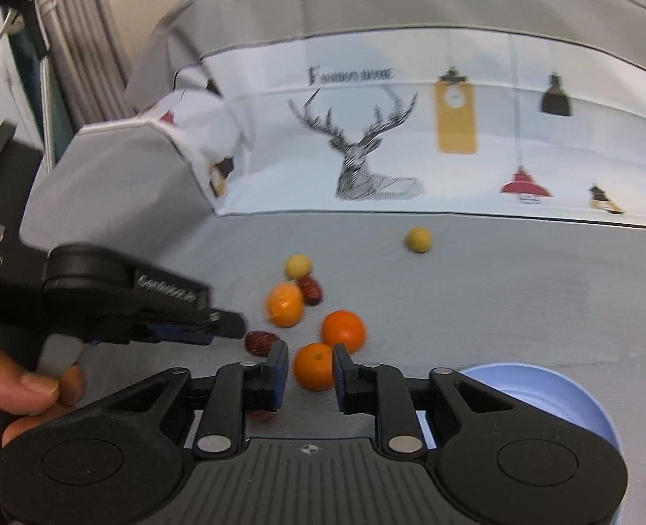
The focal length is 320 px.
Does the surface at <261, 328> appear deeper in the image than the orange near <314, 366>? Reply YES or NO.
YES.
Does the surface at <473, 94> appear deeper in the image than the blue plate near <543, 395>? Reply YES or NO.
YES.
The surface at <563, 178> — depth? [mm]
379 mm.
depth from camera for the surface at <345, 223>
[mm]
402 mm.
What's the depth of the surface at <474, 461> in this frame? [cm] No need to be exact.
5 cm.
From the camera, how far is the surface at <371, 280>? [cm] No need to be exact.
33 cm.
